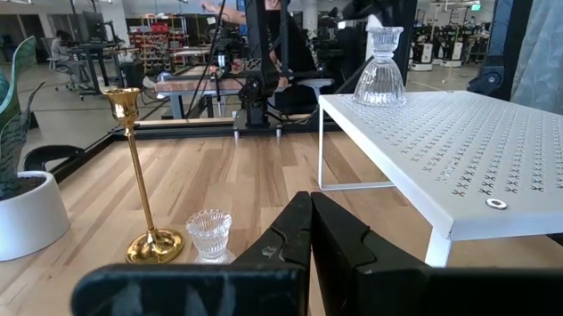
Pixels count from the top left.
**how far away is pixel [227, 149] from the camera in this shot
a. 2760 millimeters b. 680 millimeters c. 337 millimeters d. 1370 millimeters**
b

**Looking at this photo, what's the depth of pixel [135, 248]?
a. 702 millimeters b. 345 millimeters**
b

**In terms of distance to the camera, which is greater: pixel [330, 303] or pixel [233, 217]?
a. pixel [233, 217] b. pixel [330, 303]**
a

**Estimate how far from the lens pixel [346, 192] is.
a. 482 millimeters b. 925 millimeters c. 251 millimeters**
a

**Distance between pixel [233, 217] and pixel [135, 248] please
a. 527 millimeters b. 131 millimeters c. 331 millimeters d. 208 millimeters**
b

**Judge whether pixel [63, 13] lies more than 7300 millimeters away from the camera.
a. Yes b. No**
b

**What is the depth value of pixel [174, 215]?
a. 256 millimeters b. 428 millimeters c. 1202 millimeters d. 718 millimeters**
b

